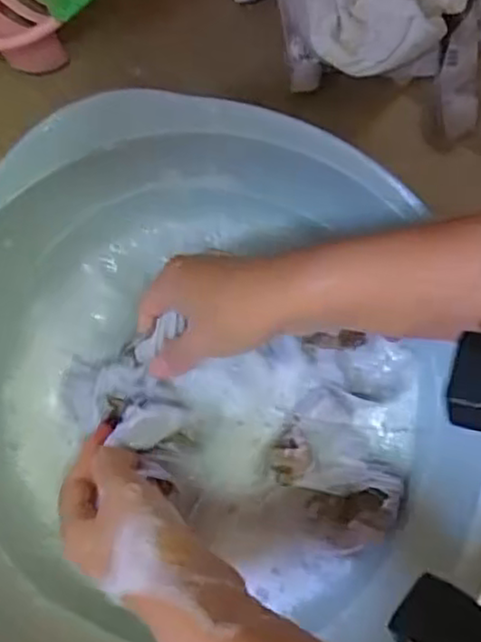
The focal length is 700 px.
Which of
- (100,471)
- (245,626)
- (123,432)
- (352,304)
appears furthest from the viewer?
(123,432)

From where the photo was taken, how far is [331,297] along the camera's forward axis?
1.042 ft

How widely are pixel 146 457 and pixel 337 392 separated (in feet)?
0.385

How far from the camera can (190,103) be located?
372 millimetres

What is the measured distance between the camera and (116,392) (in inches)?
16.91

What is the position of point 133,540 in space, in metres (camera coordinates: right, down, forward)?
(-0.048, 0.099, 0.328)

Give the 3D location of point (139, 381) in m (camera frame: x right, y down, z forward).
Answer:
(-0.060, 0.036, 0.426)

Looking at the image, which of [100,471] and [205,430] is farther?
[205,430]

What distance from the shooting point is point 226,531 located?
0.413m

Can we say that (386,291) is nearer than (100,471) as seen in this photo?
Yes

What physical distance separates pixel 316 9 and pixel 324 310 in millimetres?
237

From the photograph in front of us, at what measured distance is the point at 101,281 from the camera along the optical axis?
454 mm

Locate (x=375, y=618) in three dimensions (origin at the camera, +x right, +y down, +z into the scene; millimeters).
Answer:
(72, 157, 380)

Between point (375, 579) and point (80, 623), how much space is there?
0.165m

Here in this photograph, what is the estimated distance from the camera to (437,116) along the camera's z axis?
0.476m

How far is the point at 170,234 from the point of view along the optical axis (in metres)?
0.452

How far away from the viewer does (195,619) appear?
11.33 inches

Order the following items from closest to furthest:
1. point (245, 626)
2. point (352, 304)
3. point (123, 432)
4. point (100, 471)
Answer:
1. point (245, 626)
2. point (352, 304)
3. point (100, 471)
4. point (123, 432)

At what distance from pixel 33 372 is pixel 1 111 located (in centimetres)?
19.4

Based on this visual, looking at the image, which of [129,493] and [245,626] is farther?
[129,493]

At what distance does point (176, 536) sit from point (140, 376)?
12.0 cm

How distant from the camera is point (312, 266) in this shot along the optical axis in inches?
12.63
